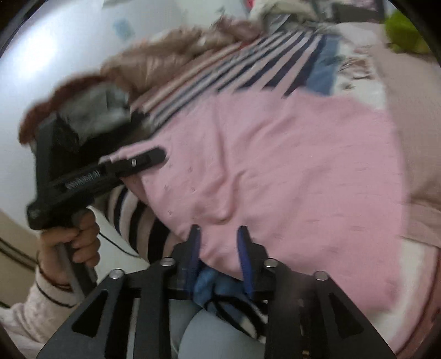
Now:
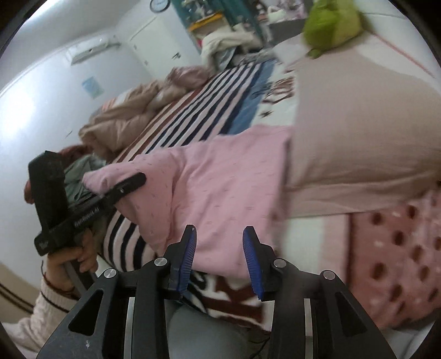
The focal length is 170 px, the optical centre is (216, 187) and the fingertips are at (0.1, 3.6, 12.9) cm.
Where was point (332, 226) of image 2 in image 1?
[426, 259]
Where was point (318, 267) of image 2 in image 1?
[408, 304]
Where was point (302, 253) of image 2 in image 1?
[400, 286]
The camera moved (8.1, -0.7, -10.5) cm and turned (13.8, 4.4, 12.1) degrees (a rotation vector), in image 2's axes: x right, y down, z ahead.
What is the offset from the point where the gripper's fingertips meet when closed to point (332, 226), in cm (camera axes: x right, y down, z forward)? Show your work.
Same point in image 1: (426, 259)
Lens distortion: too large to triangulate
Depth by eye: about 15.2 cm
Right of the camera: about 12.8 cm
Down from the camera: about 4.3 cm
Offset = (right, down, depth) - fingertips = (12.8, 4.3, 15.2) - (0.1, 3.6, 12.9) = (12.7, 0.7, 2.3) cm
Between the fingers? no
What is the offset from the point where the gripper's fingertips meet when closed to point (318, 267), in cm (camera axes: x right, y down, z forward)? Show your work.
Same point in image 1: (408, 304)
Lens distortion: too large to triangulate
Depth by eye: about 13.4 cm
Right of the camera: about 10.2 cm
Down from the camera: about 8.0 cm
Offset = (right, down, depth) - fingertips = (10.2, 8.0, 13.4) - (0.1, 3.6, 12.9) = (10.1, 4.4, 0.5) cm
Between the fingers? no
